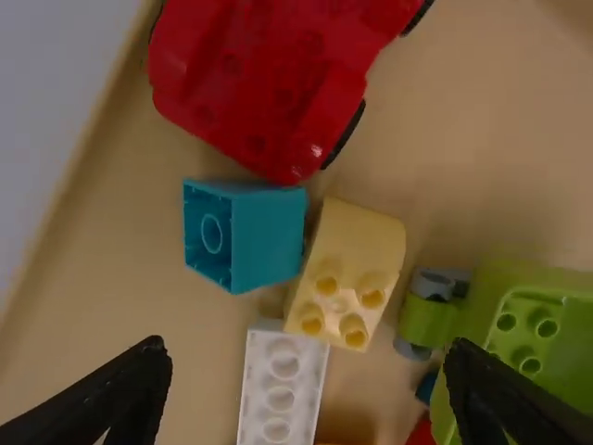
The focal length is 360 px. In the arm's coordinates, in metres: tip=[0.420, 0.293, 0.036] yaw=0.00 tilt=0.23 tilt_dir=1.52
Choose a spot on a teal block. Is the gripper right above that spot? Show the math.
Teal block: at (246, 235)
Spot straight below the gripper: (304, 302)
Gap right in the picture ≈ -0.018 m
Gap up in the picture ≈ 0.027 m
Picture right, in the arm's axes = (cos(yaw), sin(yaw)) = (cos(0.00), sin(0.00)) = (1.000, 0.000)
Picture up, in the arm's axes = (-sin(yaw), cos(yaw)) = (0.000, 1.000)
Move = gap right * picture right + gap up * picture up = -0.018 * (1.000, 0.000) + 0.027 * (0.000, 1.000) = (-0.018, 0.027) m
Goal = tip + move = (0.420, 0.293) + (-0.018, 0.027) = (0.402, 0.320) m
Distance to move = sqrt((-0.018)^2 + 0.027^2) = 0.032 m
Lined up (within 0.02 m)? 0.032 >= 0.02, so no
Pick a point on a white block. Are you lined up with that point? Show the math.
White block: at (283, 384)
Spot straight below the gripper: (304, 302)
Gap right in the picture ≈ -0.009 m
Gap up in the picture ≈ -0.043 m
Picture right, in the arm's axes = (cos(yaw), sin(yaw)) = (cos(0.00), sin(0.00)) = (1.000, 0.000)
Picture up, in the arm's axes = (-sin(yaw), cos(yaw)) = (0.000, 1.000)
Move = gap right * picture right + gap up * picture up = -0.009 * (1.000, 0.000) + (-0.043) * (0.000, 1.000) = (-0.009, -0.043) m
Goal = tip + move = (0.420, 0.293) + (-0.009, -0.043) = (0.411, 0.250) m
Distance to move = sqrt((-0.009)^2 + (-0.043)^2) = 0.044 m
Lined up (within 0.02 m)? 0.044 >= 0.02, so no
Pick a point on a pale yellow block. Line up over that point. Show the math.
Pale yellow block: at (345, 273)
Spot straight below the gripper: (304, 302)
Gap right in the picture ≈ 0.014 m
Gap up in the picture ≈ 0.010 m
Picture right, in the arm's axes = (cos(yaw), sin(yaw)) = (cos(0.00), sin(0.00)) = (1.000, 0.000)
Picture up, in the arm's axes = (-sin(yaw), cos(yaw)) = (0.000, 1.000)
Move = gap right * picture right + gap up * picture up = 0.014 * (1.000, 0.000) + 0.010 * (0.000, 1.000) = (0.014, 0.010) m
Goal = tip + move = (0.420, 0.293) + (0.014, 0.010) = (0.434, 0.303) m
Distance to move = sqrt(0.014^2 + 0.010^2) = 0.017 m
Lined up to begin with (within 0.02 m)? 0.017 < 0.02, so yes
